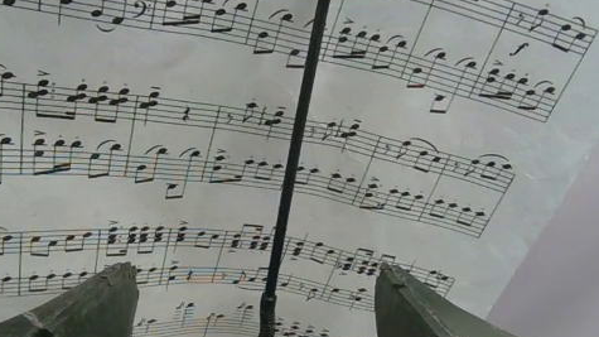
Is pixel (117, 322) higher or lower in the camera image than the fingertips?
Lower
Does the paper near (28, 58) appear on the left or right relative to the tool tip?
Left
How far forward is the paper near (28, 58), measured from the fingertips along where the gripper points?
Around 0.024 m
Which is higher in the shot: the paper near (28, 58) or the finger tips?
The paper near (28, 58)
